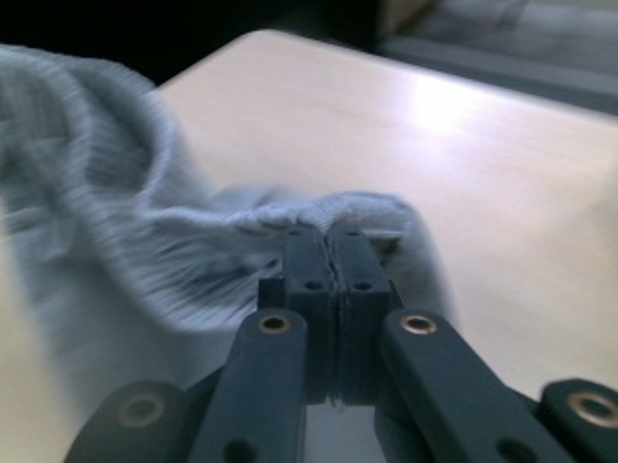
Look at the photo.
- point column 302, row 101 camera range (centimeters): 49
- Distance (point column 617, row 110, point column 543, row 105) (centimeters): 117
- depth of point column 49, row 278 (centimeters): 21
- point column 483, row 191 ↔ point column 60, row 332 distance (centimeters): 32
